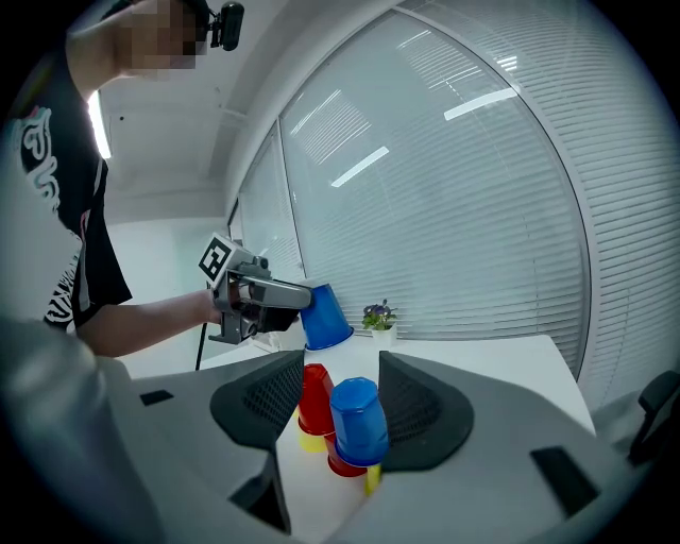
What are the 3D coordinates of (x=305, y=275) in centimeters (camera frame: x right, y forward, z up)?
(-19.7, 88.3, -2.7)

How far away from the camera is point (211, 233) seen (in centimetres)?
209.8

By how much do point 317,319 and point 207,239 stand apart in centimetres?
280.5

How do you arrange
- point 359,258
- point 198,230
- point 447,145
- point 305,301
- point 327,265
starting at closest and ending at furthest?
point 305,301 → point 447,145 → point 359,258 → point 327,265 → point 198,230

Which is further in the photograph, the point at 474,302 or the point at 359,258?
the point at 359,258

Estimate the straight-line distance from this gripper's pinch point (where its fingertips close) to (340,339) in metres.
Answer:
0.080

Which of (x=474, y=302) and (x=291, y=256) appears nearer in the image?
(x=474, y=302)

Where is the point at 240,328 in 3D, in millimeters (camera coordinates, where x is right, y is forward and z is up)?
(-143, 201, -83)

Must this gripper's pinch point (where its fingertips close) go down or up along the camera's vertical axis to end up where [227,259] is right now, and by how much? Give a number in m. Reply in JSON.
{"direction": "up", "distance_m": 0.068}

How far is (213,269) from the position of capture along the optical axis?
18.8 centimetres

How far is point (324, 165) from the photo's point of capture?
0.685 metres

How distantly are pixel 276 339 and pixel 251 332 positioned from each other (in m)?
0.338

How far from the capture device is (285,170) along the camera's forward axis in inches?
35.26

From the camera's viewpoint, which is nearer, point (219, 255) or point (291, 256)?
point (219, 255)

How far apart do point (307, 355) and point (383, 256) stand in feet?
1.511

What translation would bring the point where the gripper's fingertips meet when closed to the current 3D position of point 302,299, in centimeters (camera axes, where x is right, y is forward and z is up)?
(-3.8, 7.7, 2.0)

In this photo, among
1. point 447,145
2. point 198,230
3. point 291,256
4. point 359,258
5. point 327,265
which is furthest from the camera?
point 198,230

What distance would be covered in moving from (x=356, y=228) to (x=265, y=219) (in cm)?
90.9

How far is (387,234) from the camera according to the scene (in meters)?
0.540

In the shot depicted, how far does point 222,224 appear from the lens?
223.0cm

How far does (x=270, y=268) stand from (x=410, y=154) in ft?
3.807

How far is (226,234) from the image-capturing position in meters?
2.283

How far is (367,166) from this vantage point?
54.3 centimetres

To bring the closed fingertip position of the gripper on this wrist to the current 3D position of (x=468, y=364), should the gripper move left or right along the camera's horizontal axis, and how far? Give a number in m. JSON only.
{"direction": "right", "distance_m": 0.298}

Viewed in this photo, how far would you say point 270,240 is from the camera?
3.777 ft

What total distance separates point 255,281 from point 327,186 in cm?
64.7

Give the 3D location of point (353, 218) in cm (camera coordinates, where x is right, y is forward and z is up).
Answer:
(5.0, 62.6, 21.2)
